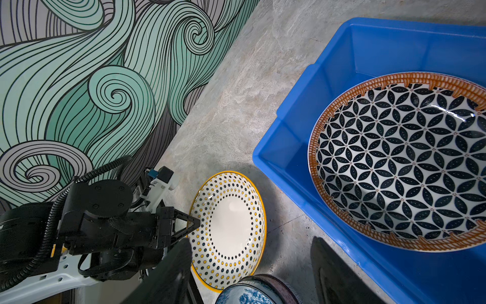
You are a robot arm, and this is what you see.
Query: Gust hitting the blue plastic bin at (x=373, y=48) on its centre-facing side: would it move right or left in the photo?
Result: Right.
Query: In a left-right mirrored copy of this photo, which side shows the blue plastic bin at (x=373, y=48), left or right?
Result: Left.
